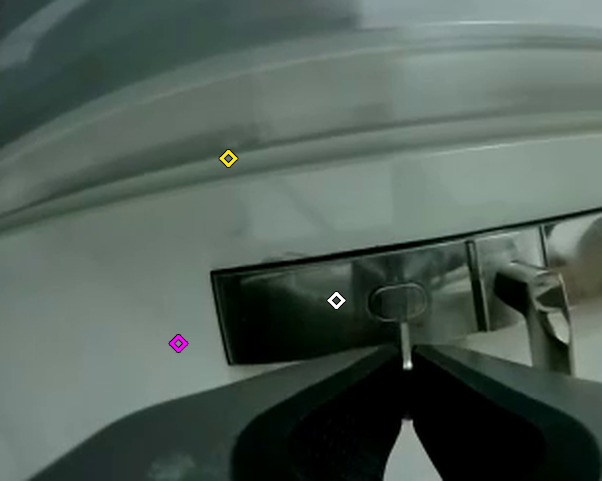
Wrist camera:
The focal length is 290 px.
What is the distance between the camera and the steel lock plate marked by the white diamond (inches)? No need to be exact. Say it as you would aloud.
seven inches
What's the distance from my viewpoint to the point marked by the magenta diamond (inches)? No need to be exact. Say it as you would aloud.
nine inches
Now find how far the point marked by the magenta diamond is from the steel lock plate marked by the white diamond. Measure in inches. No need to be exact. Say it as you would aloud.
five inches
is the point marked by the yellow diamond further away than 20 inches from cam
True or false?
false
